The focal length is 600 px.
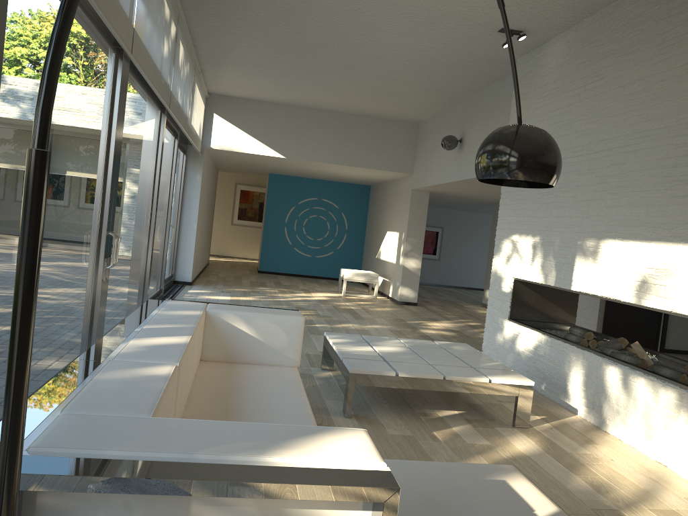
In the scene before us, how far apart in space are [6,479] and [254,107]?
922 centimetres

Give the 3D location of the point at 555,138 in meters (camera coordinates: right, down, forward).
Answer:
(1.81, -0.95, 5.07)

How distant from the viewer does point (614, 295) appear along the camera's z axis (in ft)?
13.3

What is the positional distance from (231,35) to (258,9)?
3.22 feet

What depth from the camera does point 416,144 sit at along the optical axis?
9.96 metres

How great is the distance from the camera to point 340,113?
973 centimetres

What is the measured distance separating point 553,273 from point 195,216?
6.17 m

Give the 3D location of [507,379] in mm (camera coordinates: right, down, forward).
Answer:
(1054, 835, 3837)

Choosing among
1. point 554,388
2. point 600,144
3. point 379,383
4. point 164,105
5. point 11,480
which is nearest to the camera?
point 11,480

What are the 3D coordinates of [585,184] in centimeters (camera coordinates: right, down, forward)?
(184, -50, 455)

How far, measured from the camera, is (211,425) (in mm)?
1420

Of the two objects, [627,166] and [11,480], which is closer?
[11,480]

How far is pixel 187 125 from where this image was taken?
23.5 feet

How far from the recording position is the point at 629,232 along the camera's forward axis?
397cm

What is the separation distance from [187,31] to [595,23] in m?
3.89

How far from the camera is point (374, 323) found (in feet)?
25.1

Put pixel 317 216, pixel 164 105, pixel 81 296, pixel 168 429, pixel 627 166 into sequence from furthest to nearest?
pixel 317 216 → pixel 164 105 → pixel 627 166 → pixel 81 296 → pixel 168 429

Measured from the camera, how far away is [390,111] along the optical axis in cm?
926

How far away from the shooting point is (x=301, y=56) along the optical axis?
6768 mm

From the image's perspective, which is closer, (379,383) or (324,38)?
(379,383)

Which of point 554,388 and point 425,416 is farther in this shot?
point 554,388

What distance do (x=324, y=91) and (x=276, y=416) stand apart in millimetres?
6647

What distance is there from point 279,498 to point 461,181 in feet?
23.2
